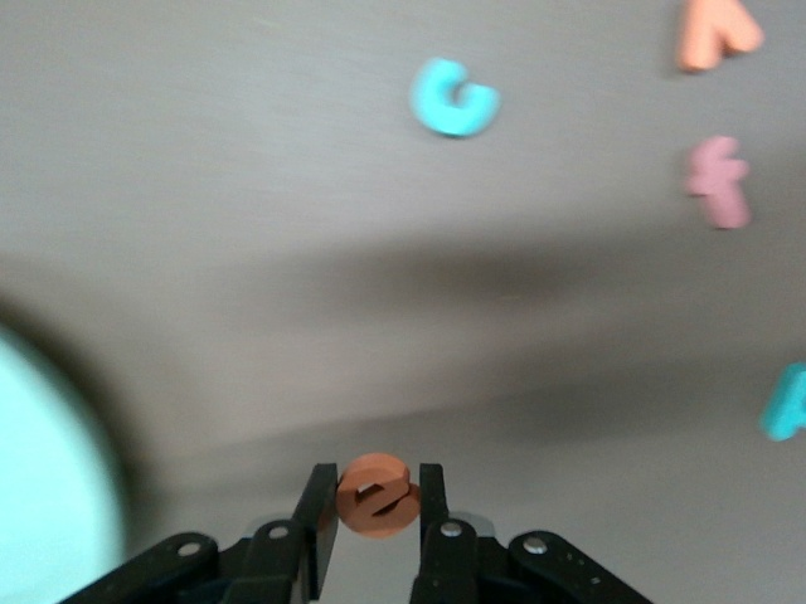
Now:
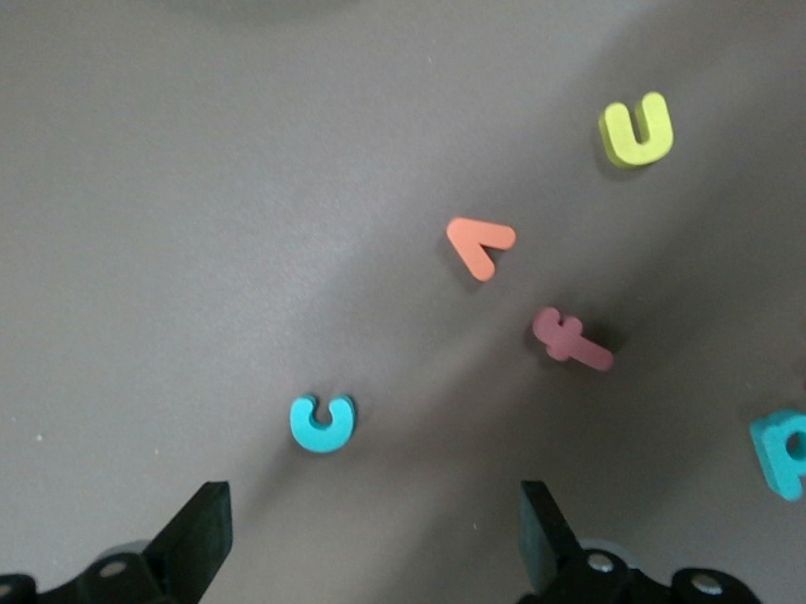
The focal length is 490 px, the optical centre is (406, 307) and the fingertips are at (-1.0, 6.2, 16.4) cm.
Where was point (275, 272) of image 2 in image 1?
out of view
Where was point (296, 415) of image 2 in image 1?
[426, 77]
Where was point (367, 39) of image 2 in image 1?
out of view
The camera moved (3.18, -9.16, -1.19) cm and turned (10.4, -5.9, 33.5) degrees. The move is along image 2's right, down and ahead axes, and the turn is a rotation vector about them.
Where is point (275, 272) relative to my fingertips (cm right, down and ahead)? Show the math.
Match in image 1: out of view, so can't triangulate
Depth ≈ 19.3 cm
Right of the camera = (x − centre x) × depth / focal length = (275 − 406) × 19.3 / 490 = -5.2 cm
Down from the camera = (y − centre y) × depth / focal length = (272 − 307) × 19.3 / 490 = -1.4 cm
Offset = (right, down, depth) − fingertips = (-5.2, -1.4, 19.3) − (-1.0, 6.2, 16.4) = (-4.2, -7.6, 2.9) cm
Would the fingertips close on that exact spot? no
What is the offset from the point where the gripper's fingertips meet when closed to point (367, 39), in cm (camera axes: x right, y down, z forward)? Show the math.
Match in image 1: out of view, so can't triangulate
Depth ≈ 18.7 cm
Right of the camera = (x − centre x) × depth / focal length = (367 − 406) × 18.7 / 490 = -1.5 cm
Down from the camera = (y − centre y) × depth / focal length = (39 − 307) × 18.7 / 490 = -10.2 cm
Offset = (right, down, depth) − fingertips = (-1.5, -10.2, 18.7) − (-1.0, 6.2, 16.4) = (-0.5, -16.4, 2.3) cm
Would the fingertips close on that exact spot? no
